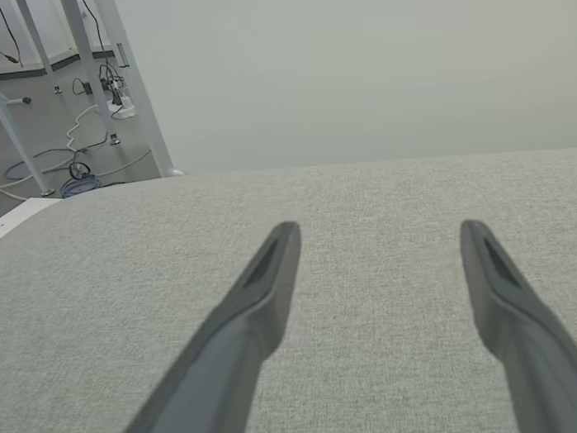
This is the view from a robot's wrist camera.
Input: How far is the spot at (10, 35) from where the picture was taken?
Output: About 243.4 centimetres.
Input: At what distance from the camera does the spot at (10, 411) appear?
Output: About 24.6 centimetres.
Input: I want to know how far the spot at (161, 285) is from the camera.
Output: About 30.4 centimetres.
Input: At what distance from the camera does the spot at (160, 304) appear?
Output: About 28.7 centimetres.
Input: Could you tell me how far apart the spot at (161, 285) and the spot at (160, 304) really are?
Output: About 2.0 centimetres.
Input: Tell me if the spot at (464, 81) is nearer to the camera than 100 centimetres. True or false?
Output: True.
